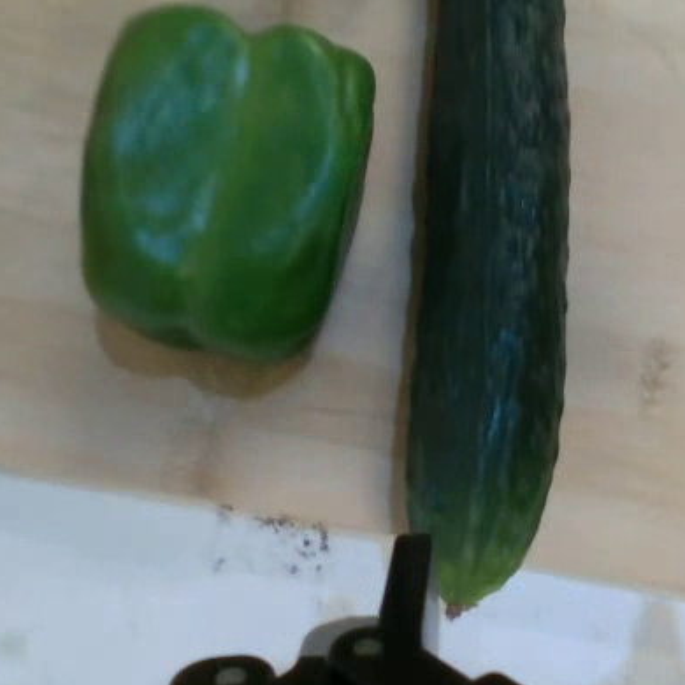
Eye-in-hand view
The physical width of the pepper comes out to 63 mm.
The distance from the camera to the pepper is 240 mm.
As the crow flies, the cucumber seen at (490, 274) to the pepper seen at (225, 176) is 64 mm.
